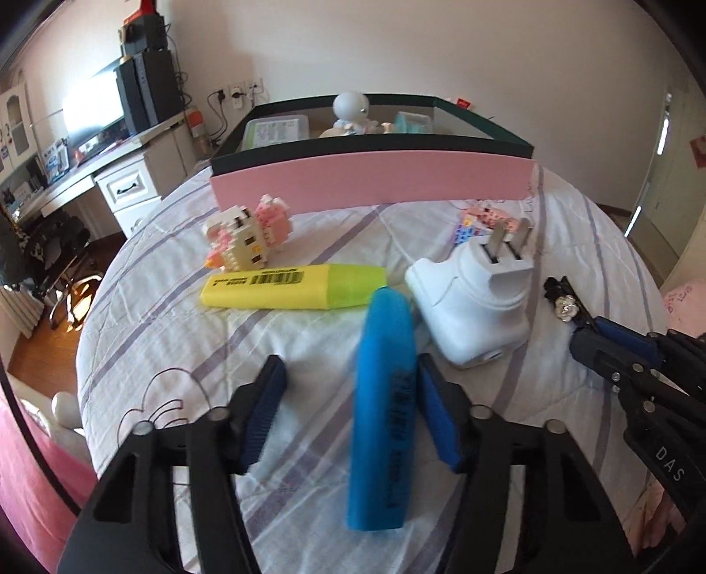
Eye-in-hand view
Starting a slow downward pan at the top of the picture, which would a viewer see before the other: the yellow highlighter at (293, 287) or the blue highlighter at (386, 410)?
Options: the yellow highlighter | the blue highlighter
the yellow highlighter
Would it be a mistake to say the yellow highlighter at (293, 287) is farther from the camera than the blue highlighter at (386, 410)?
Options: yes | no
no
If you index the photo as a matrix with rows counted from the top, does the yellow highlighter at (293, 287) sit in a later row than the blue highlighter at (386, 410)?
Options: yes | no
no
